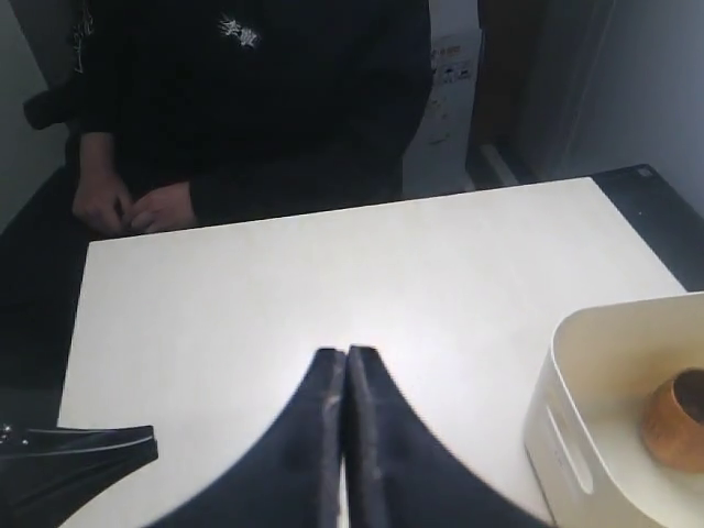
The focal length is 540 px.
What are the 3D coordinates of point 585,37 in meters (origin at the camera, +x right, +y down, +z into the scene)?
(0.580, -0.505, 1.351)

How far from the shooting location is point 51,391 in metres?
0.583

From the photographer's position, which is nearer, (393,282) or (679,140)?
(393,282)

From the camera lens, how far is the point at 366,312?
0.620 m

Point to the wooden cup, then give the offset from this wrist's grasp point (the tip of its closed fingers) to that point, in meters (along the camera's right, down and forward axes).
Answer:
(673,418), offset (0.271, 0.115, 0.337)

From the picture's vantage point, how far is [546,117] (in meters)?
1.617

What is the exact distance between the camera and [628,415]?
0.522m

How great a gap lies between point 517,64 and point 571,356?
1.351m

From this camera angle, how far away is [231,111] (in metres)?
0.776

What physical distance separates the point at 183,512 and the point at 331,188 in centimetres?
75.5

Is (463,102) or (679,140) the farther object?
(463,102)

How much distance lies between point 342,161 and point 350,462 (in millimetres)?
724

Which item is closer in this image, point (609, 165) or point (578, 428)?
point (578, 428)

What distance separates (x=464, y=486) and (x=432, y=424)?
481 mm

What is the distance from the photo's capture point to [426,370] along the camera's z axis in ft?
1.854

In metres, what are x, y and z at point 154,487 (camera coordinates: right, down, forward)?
(-0.175, 0.219, 0.488)

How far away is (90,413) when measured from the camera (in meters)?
0.542

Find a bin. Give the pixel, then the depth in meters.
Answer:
(572, 441), 0.394 meters

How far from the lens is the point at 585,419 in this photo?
52.0 cm
